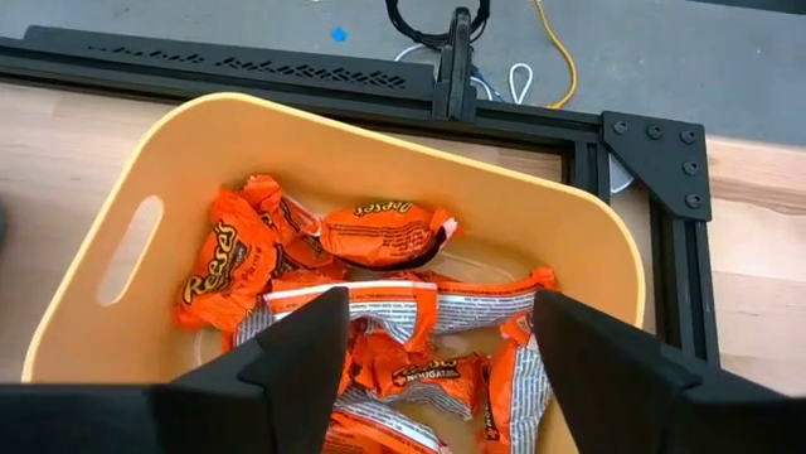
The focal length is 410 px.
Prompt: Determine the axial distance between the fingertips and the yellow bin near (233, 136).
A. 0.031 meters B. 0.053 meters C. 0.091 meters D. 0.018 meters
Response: C. 0.091 meters

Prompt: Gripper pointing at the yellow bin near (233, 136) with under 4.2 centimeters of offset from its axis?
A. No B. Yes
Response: A. No

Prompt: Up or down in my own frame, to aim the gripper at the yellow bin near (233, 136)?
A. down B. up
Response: B. up

